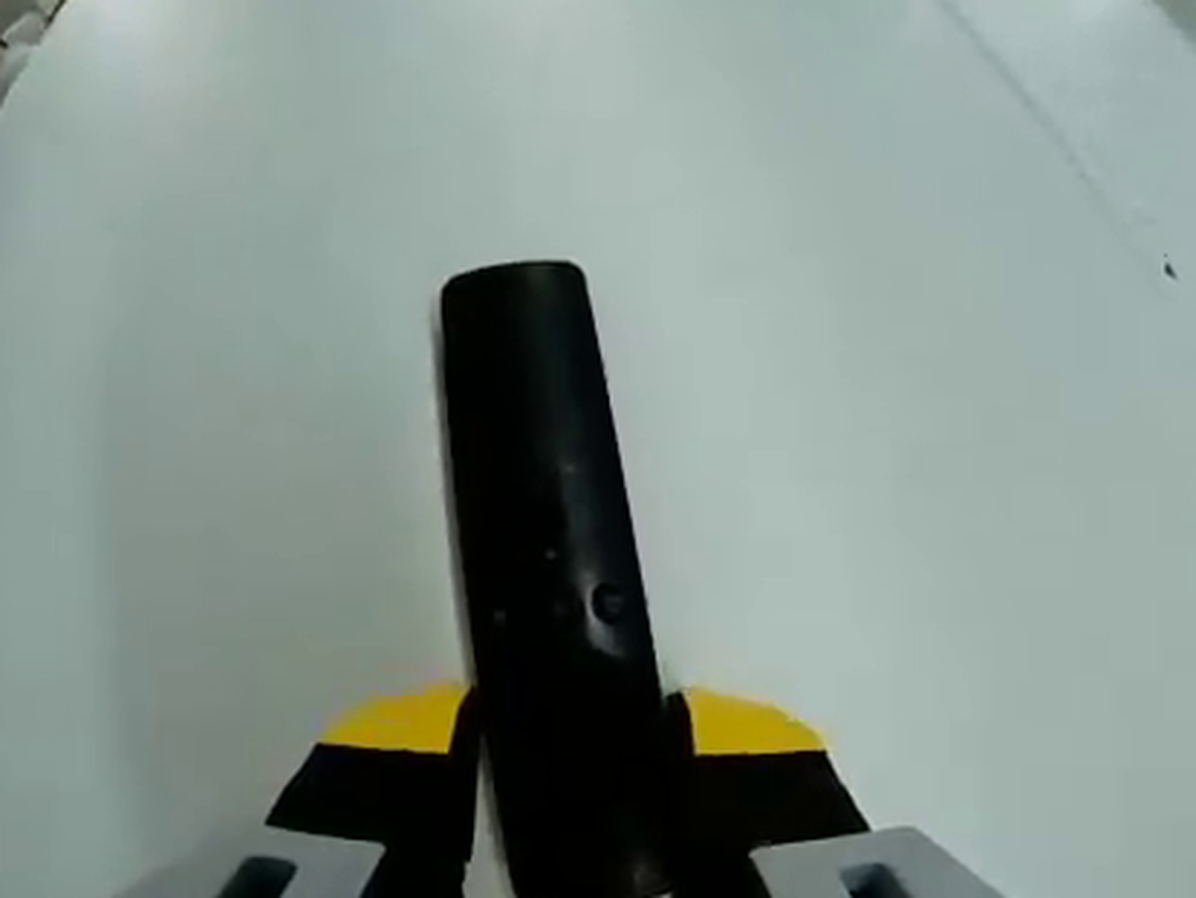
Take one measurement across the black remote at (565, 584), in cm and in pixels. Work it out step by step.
True size ≈ 3.6 cm
Edges: (466, 599), (640, 574)
Apparent size = √((640 − 466)² + (599 − 574)²) = 176 px
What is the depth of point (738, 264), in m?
0.169
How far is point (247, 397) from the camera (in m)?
0.153
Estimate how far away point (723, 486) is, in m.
0.144
